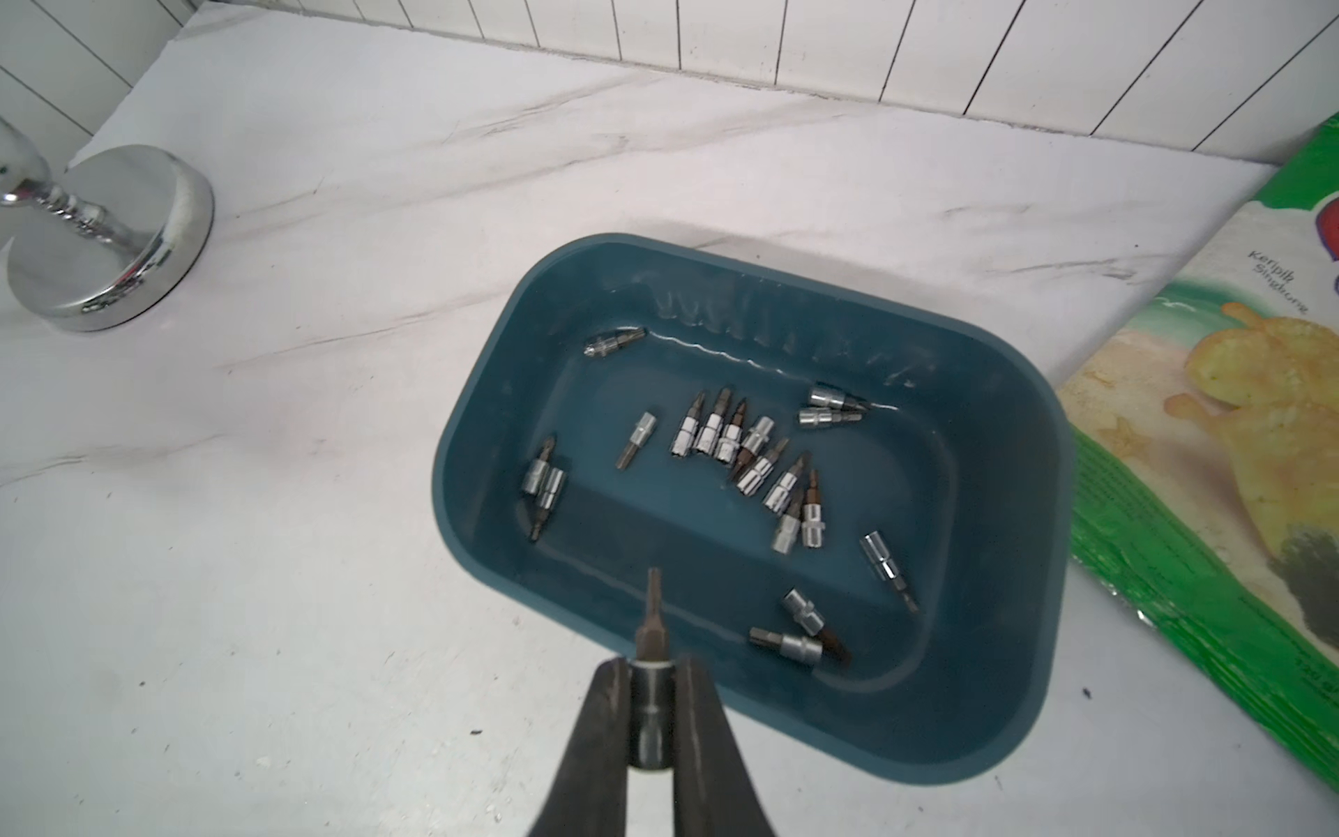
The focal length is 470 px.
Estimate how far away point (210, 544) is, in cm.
27.9
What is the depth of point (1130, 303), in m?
0.261
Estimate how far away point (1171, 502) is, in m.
0.214
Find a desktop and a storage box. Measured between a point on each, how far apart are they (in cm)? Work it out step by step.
Desktop: at (289, 507), depth ≈ 28.1 cm
Storage box: at (464, 450), depth ≈ 22.2 cm
Gap across the image ≈ 13.4 cm
Depth gap = 28.1 − 22.2 = 5.9 cm
Total distance = √(gap across the image² + depth gap²) = √(13.4² + 5.9²) = 14.6 cm
